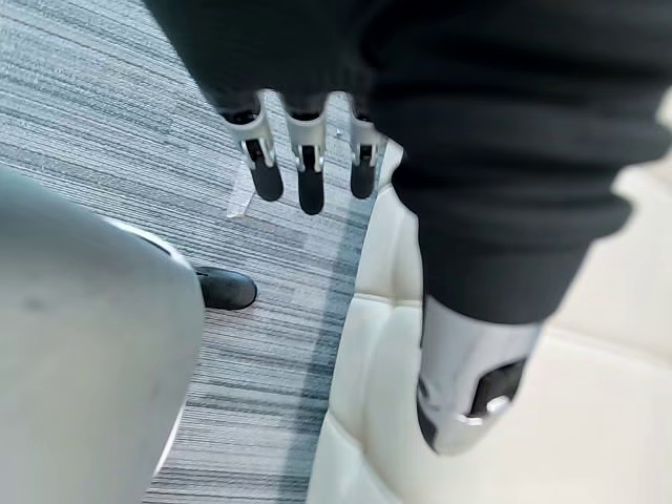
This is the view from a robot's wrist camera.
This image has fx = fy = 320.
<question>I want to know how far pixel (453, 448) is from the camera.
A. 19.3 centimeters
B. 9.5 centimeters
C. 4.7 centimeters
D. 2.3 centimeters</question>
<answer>B.</answer>
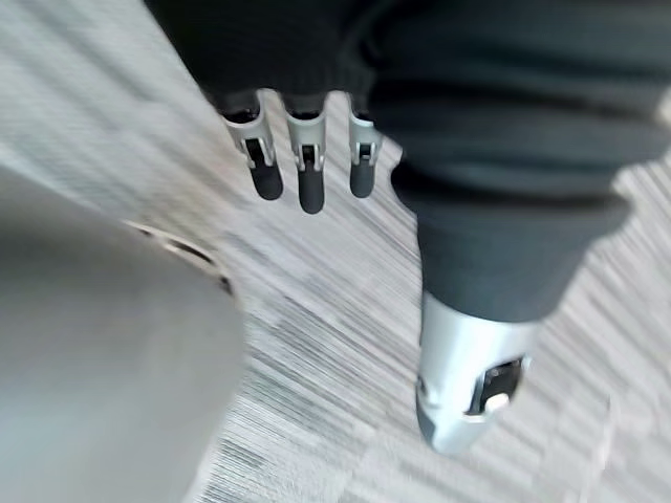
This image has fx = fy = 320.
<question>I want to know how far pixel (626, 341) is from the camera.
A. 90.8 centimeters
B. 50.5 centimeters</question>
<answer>A.</answer>
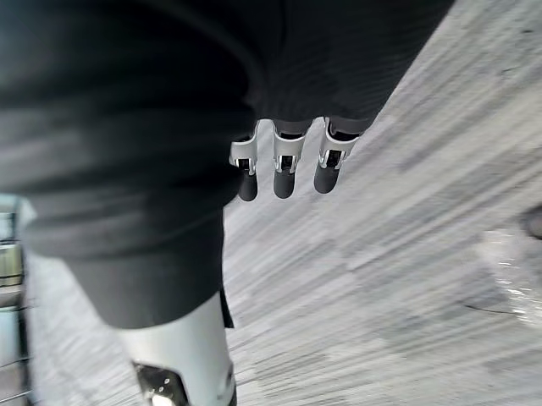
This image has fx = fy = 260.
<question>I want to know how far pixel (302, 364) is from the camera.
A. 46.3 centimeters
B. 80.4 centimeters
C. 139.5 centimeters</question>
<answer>B.</answer>
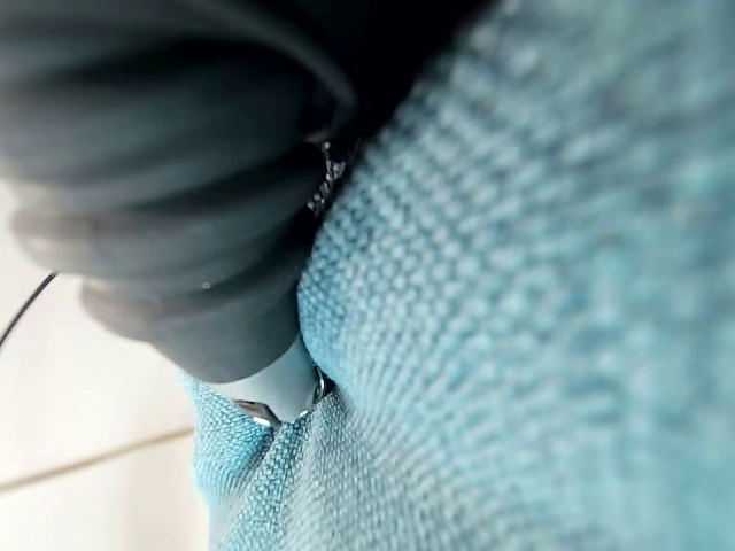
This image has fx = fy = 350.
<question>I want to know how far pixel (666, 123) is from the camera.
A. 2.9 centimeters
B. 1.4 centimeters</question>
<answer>A.</answer>
